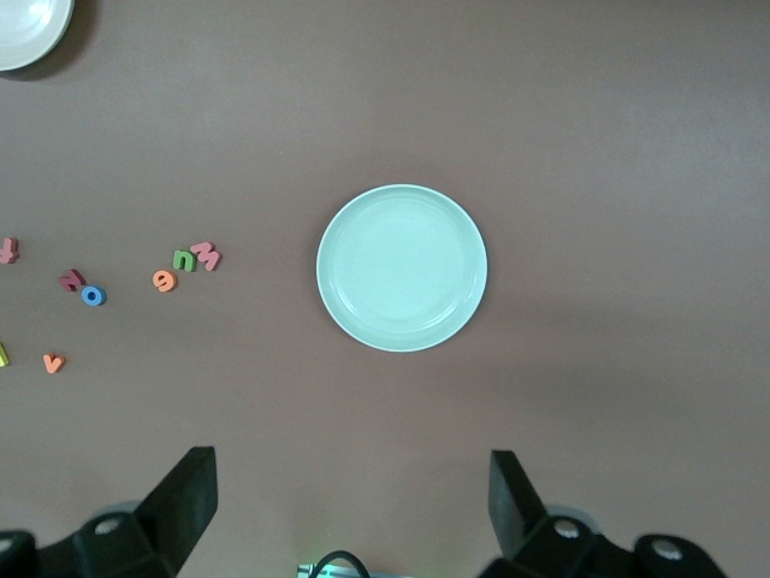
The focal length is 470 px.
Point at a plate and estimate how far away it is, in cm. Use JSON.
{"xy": [402, 255], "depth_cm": 55.7}
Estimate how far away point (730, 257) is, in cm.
55.1
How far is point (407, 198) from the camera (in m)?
0.534
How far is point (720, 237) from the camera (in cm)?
54.6
